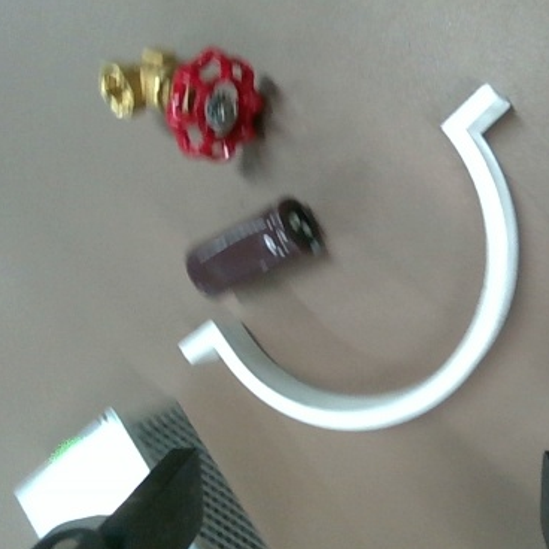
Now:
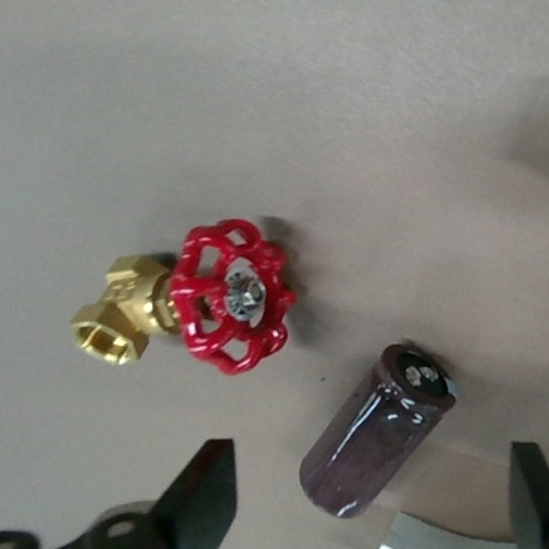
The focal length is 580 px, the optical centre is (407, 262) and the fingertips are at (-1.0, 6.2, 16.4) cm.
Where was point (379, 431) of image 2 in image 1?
[252, 246]
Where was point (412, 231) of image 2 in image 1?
[349, 134]
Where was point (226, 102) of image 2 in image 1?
out of view
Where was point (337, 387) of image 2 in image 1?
[246, 213]
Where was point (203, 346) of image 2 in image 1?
[176, 124]
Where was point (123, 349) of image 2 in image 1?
[126, 103]
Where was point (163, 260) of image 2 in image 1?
[182, 58]
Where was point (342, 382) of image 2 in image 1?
[251, 211]
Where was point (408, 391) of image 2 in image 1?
[287, 232]
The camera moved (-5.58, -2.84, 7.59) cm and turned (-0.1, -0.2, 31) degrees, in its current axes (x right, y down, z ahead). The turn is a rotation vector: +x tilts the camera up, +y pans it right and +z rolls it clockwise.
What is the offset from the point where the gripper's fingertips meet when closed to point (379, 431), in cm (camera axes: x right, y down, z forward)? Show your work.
Match in image 1: (252, 246)
Lens distortion: small
Without the rotation = (252, 246) rotated by (0.1, 0.2, -31) degrees = (268, 327)
Shift in x = 268 - 379 = -111 px
Pixels from centre = 268 - 407 = -139 px
Depth = (focal length × move right - pixels from centre × move ahead) / shift = (580 × (-5.58) - (-139) × 7.59) / (-111) = (-3236.4 - (-1055.01)) / (-111) = -2181.39 / (-111) = 19.7 cm
Right of the camera = (x - centre x) × depth / focal length = (379 - 407) × 19.7 / 580 = -1.0 cm
Down from the camera = (y - centre y) × depth / focal length = (431 - 262) × 19.7 / 580 = 5.7 cm
Offset = (right, down, depth) - fingertips = (-1.0, 5.7, 19.7) - (-1.0, 6.2, 16.4) = (0.0, -0.5, 3.3) cm
Between the fingers? no
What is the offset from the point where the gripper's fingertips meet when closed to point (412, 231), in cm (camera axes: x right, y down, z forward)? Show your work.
Match in image 1: (349, 134)
Lens distortion: small
Without the rotation = (349, 134) rotated by (0.1, 0.2, -31) degrees = (293, 181)
Shift in x = 293 - 412 = -119 px
Pixels from centre = 293 - 407 = -114 px
Depth = (focal length × move right - pixels from centre × move ahead) / shift = (580 × (-5.58) - (-114) × 7.59) / (-119) = (-3236.4 - (-865.26)) / (-119) = -2371.14 / (-119) = 19.9 cm
Right of the camera = (x - centre x) × depth / focal length = (412 - 407) × 19.9 / 580 = 0.2 cm
Down from the camera = (y - centre y) × depth / focal length = (231 - 262) × 19.9 / 580 = -1.1 cm
Offset = (right, down, depth) - fingertips = (0.2, -1.1, 19.9) - (-1.0, 6.2, 16.4) = (1.2, -7.3, 3.5) cm
Between the fingers? no
